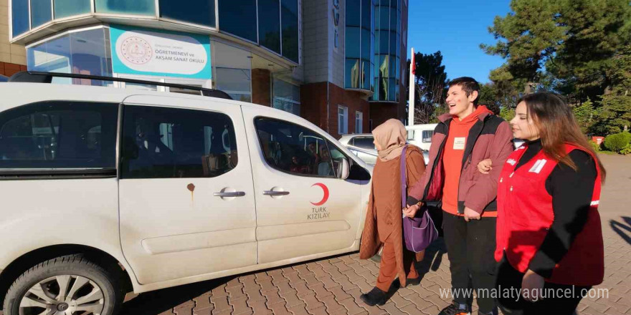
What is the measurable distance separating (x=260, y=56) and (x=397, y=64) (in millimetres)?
14406

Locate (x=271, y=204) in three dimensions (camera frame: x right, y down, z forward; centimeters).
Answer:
(-40, 42, 259)

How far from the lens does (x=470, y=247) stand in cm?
217

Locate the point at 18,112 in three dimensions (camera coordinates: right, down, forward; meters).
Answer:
(-2.00, -0.31, 1.94)

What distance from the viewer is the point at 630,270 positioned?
3316 mm

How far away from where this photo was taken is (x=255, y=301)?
2713 millimetres

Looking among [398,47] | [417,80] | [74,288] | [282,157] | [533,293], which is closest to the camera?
[533,293]

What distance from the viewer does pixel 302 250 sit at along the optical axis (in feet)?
9.37

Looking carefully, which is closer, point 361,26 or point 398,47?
point 361,26

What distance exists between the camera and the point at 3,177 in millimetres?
1813

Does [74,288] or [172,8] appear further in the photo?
[172,8]

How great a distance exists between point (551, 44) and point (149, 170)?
23.6m

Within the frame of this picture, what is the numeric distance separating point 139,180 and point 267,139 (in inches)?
43.7

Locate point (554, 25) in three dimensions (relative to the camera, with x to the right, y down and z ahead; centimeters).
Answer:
(1473, -815, 1777)

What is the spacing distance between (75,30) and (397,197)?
8.42 meters

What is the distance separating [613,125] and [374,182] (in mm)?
23708

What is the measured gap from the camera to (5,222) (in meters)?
1.79

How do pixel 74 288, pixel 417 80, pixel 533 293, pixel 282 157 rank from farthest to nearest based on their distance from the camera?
1. pixel 417 80
2. pixel 282 157
3. pixel 74 288
4. pixel 533 293

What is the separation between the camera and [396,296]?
2.82 meters

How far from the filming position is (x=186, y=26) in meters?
7.08

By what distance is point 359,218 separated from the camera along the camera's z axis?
3139mm

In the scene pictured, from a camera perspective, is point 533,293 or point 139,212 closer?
point 533,293

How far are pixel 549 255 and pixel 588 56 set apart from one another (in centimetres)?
2526
